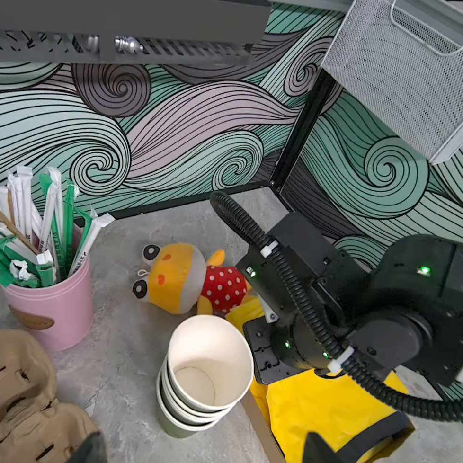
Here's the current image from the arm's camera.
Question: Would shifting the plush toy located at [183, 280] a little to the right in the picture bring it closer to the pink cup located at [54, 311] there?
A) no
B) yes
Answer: A

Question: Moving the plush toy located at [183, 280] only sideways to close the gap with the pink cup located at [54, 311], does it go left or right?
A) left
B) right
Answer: A

